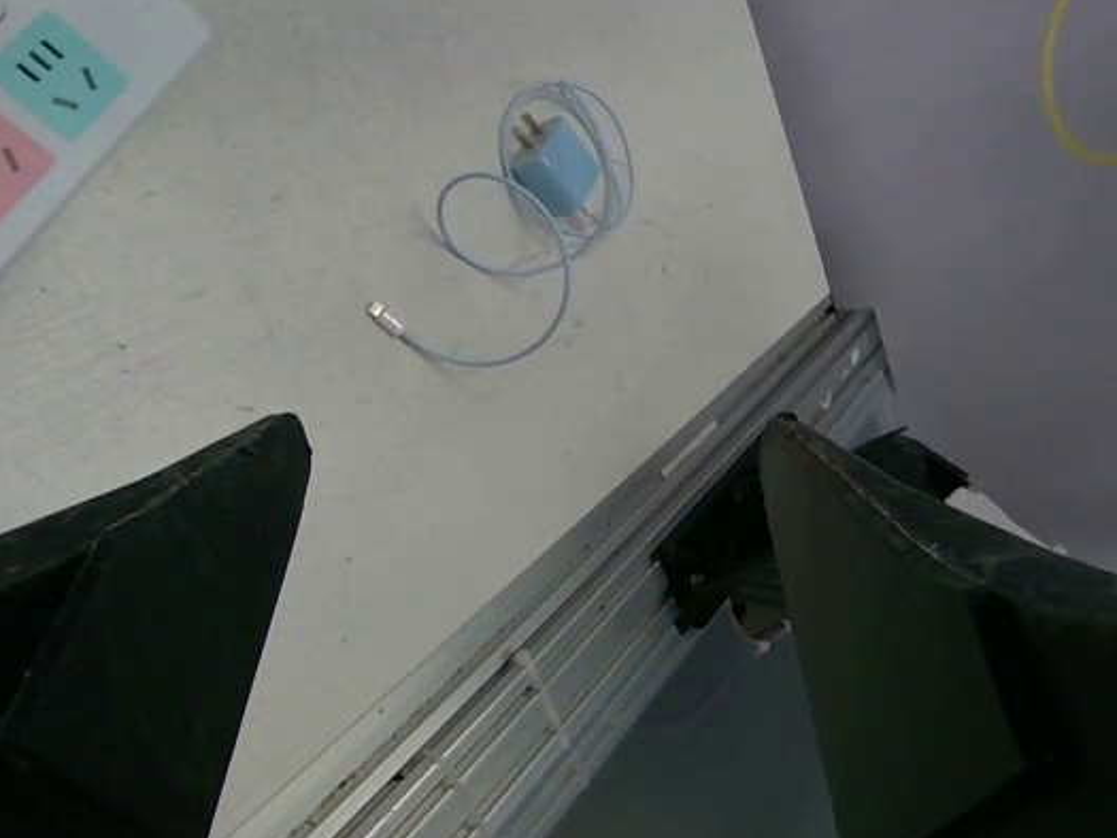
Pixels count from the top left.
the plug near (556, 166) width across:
5.8 cm
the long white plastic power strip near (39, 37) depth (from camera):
28.9 cm
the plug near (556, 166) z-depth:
48.0 cm
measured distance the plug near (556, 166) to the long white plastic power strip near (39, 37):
26.2 cm
